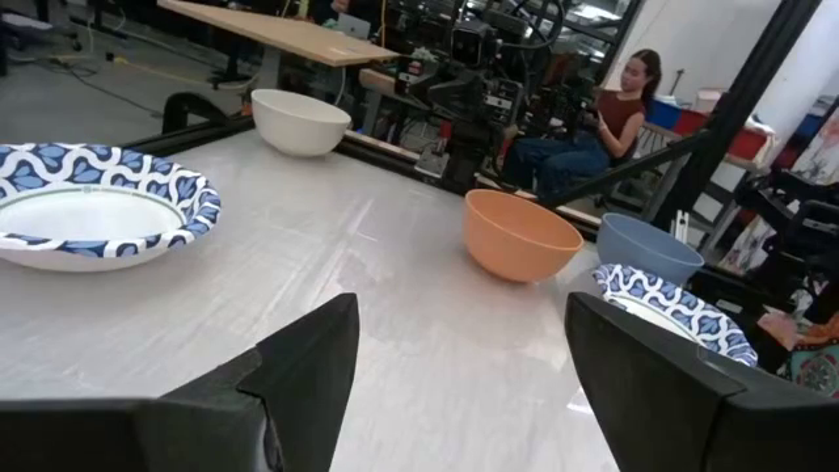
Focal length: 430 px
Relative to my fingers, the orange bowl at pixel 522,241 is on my right.
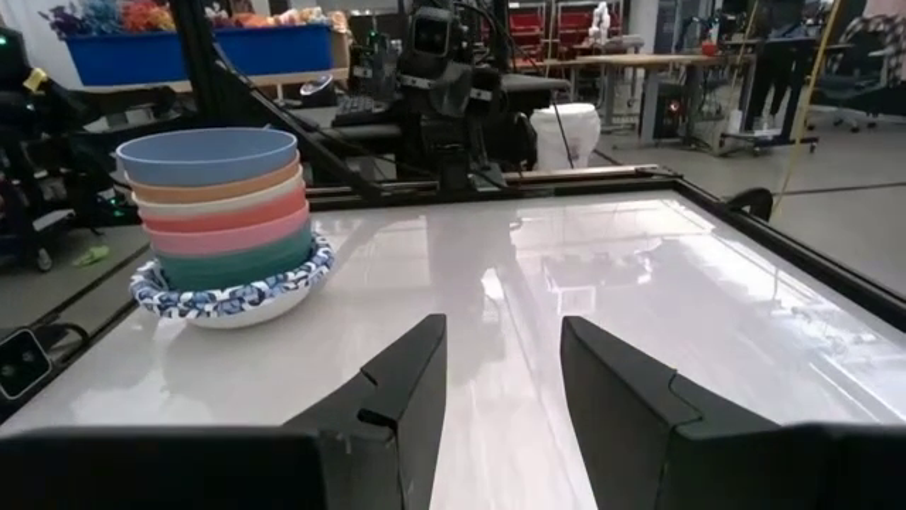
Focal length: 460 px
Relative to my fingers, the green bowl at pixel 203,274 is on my left.
